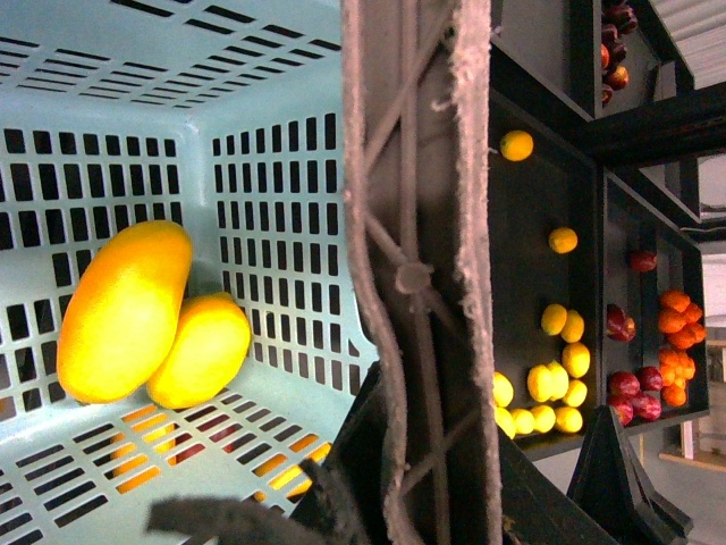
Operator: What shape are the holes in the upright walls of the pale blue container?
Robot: They are mostly small upright rectangles.
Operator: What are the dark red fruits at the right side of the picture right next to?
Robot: A group of orange fruits
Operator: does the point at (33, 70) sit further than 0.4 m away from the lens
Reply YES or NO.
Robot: NO.
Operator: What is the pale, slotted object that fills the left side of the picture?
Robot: It is a light blue plastic basket or crate.
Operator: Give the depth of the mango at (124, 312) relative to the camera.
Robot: 0.23 m.
